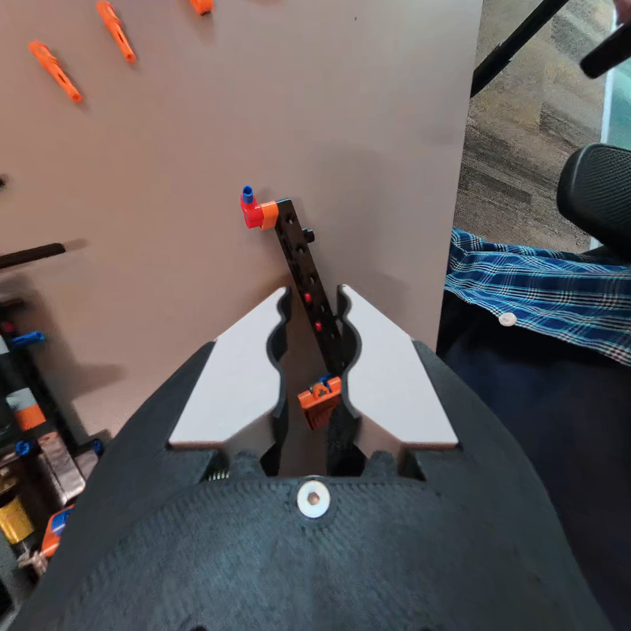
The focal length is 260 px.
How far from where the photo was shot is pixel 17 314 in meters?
0.120

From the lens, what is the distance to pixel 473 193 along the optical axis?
115.2cm

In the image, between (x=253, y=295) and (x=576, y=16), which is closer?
(x=253, y=295)

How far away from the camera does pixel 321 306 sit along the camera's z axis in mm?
139

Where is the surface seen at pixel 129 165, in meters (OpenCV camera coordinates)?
(-0.095, -0.076, 0.135)

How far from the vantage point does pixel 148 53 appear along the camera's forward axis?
0.139 meters

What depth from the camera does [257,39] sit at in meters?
0.156

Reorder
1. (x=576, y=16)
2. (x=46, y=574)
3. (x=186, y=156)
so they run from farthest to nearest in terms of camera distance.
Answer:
(x=576, y=16), (x=186, y=156), (x=46, y=574)

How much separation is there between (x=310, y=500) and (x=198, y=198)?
0.489ft

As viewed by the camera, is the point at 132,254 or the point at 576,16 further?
the point at 576,16

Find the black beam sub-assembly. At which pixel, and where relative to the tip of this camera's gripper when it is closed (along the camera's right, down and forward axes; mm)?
(300,259), offset (-8, -13, -18)

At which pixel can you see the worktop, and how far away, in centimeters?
(171,153), 14.0 centimeters

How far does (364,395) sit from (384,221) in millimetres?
136

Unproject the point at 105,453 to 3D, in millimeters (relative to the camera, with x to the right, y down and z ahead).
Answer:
(-48, 31, 60)

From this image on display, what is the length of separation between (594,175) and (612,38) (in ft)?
0.697

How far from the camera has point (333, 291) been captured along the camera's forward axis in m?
0.164

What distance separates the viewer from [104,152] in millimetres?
132

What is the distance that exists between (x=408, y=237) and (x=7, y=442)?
0.218 metres

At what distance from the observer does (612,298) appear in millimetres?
165
